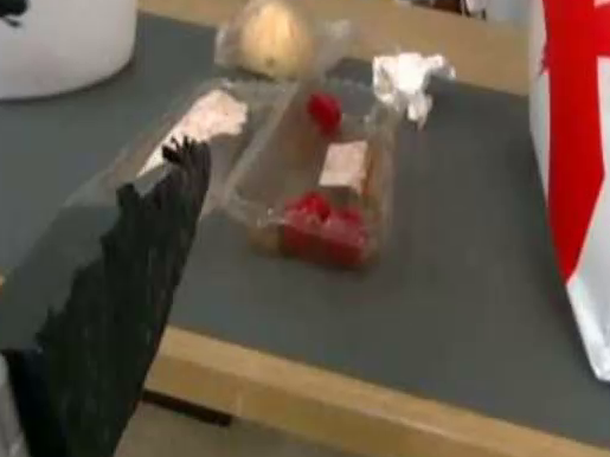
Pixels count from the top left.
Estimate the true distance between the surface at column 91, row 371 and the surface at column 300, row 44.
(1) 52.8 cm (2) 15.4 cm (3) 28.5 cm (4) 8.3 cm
(1)
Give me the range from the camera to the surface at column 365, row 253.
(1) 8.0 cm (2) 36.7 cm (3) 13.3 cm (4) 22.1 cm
(2)
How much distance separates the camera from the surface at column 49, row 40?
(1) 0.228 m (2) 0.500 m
(2)
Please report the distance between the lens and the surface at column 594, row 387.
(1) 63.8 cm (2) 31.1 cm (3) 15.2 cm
(2)
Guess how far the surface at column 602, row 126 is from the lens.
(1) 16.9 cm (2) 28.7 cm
(2)
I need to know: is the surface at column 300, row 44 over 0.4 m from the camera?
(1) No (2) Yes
(2)
